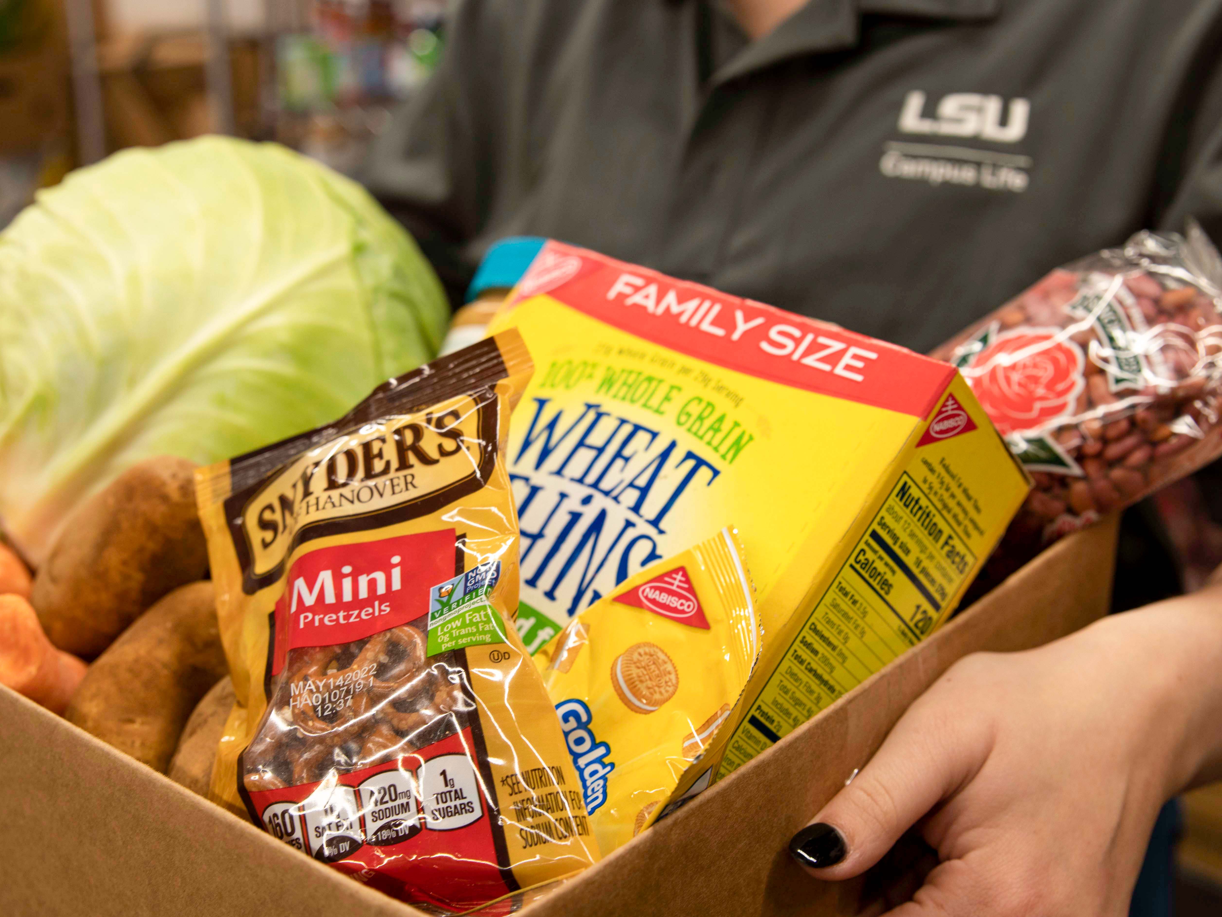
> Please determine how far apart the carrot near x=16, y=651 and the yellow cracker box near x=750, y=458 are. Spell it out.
twenty-eight centimetres
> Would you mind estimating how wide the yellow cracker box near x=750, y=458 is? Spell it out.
eighteen centimetres
